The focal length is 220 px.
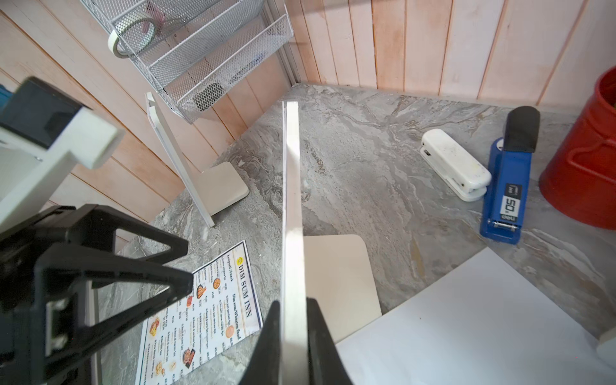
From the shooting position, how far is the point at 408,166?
343mm

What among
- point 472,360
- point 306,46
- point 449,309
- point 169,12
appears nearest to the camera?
point 472,360

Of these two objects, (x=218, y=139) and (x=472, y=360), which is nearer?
(x=472, y=360)

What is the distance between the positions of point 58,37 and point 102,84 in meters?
0.082

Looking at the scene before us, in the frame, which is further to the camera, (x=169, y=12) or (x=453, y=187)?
(x=169, y=12)

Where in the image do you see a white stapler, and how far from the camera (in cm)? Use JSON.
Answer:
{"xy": [455, 164], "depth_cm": 27.3}

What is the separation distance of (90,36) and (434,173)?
64.9cm

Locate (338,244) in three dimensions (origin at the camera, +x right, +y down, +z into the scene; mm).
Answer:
(62, 74, 313)

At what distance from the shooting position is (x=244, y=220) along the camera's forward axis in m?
0.416

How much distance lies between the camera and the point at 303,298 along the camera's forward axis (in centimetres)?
8.1

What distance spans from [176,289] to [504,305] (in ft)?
0.966

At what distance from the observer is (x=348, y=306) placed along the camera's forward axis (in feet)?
0.857

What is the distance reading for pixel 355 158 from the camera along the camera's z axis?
0.396 metres

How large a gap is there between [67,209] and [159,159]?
45.8 cm

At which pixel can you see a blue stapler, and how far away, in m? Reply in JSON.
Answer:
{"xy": [508, 186], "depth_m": 0.232}

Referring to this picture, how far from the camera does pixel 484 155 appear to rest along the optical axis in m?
0.304

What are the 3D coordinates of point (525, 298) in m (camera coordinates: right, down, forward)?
(0.222, 0.097, 0.208)

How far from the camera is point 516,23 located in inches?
12.11

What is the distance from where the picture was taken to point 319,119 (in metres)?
0.512
